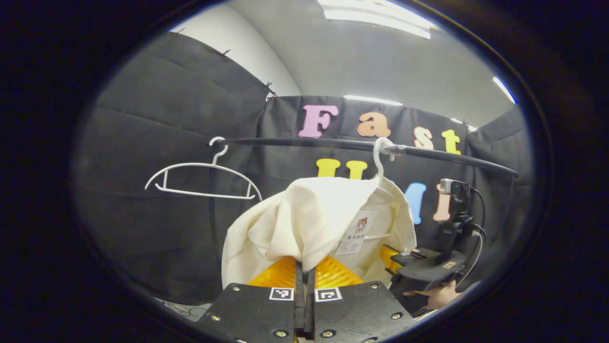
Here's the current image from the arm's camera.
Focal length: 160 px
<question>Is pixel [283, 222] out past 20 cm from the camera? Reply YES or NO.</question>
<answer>NO</answer>
